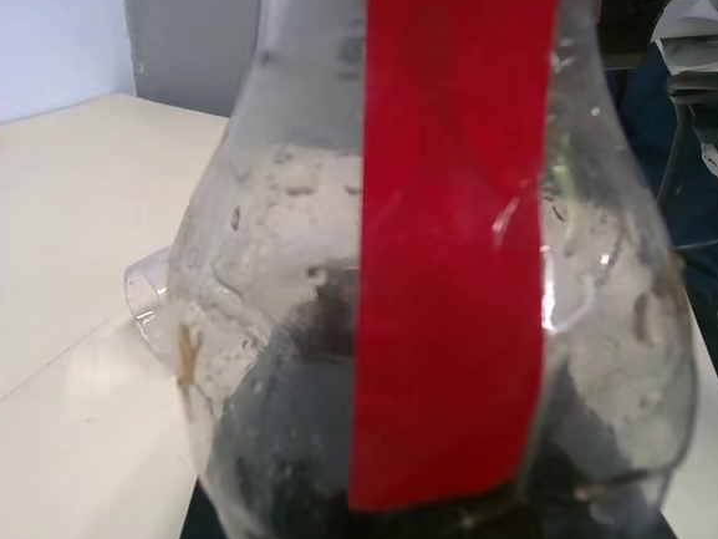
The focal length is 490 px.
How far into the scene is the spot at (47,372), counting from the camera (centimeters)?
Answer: 28.6 centimeters.
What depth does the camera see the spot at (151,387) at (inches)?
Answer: 11.3 inches.
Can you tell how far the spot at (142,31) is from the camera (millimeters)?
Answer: 824 millimeters.
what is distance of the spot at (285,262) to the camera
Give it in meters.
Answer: 0.147 meters.
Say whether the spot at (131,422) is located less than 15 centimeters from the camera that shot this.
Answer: No.
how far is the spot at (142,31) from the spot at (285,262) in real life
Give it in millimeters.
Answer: 863 millimeters.
